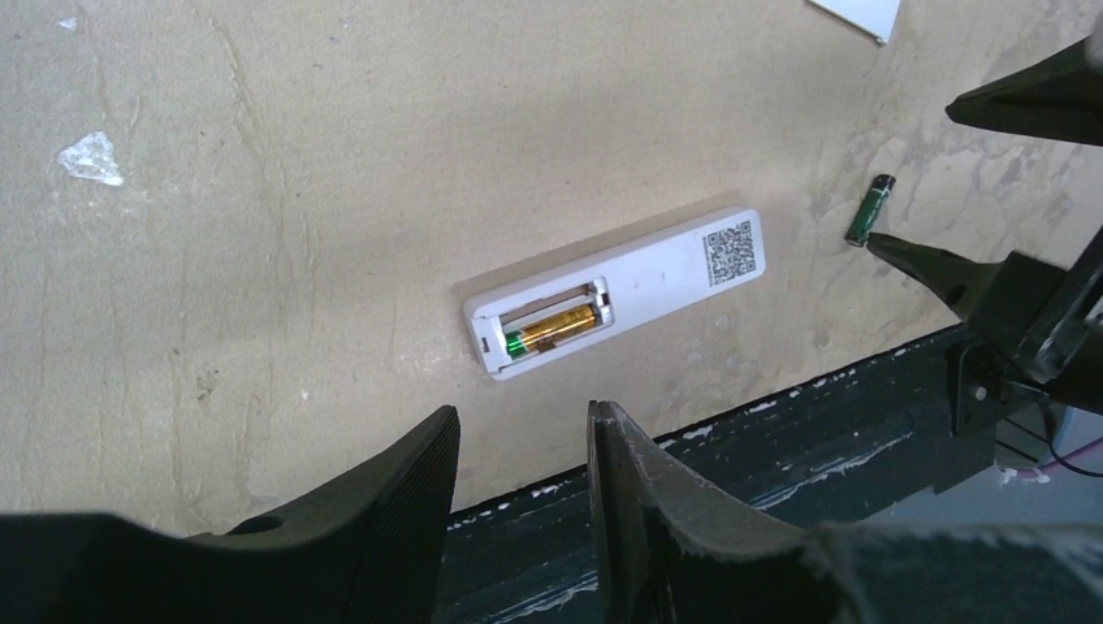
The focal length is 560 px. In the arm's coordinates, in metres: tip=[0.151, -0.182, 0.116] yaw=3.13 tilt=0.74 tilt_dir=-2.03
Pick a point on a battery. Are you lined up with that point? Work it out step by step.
Battery: at (537, 337)
Going straight down, the gripper lands at: (449, 328)
Offset right in the picture ≈ 0.034 m
Offset up in the picture ≈ -0.003 m
Picture right, in the arm's axes = (cos(yaw), sin(yaw)) = (cos(3.13), sin(3.13)) = (-1.000, 0.012)
Picture up, in the arm's axes = (-sin(yaw), cos(yaw)) = (-0.012, -1.000)
Move = offset right × picture right + offset up × picture up = 0.034 × (-1.000, 0.012) + (-0.003) × (-0.012, -1.000) = (-0.034, 0.003) m
Goal = tip + move = (0.151, -0.182) + (-0.034, 0.003) = (0.117, -0.179) m
Length of the move = √((-0.034)² + 0.003²) = 0.034 m
Lined up (within 0.02 m)? 0.034 ≥ 0.02, so no
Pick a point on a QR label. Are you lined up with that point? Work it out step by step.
QR label: at (729, 243)
Going straight down, the gripper lands at: (449, 328)
Offset right in the picture ≈ 0.131 m
Offset up in the picture ≈ 0.037 m
Picture right, in the arm's axes = (cos(yaw), sin(yaw)) = (cos(3.13), sin(3.13)) = (-1.000, 0.012)
Picture up, in the arm's axes = (-sin(yaw), cos(yaw)) = (-0.012, -1.000)
Move = offset right × picture right + offset up × picture up = 0.131 × (-1.000, 0.012) + 0.037 × (-0.012, -1.000) = (-0.131, -0.035) m
Goal = tip + move = (0.151, -0.182) + (-0.131, -0.035) = (0.020, -0.217) m
Length of the move = √((-0.131)² + (-0.035)²) = 0.136 m
Lined up (within 0.02 m)? 0.136 ≥ 0.02, so no
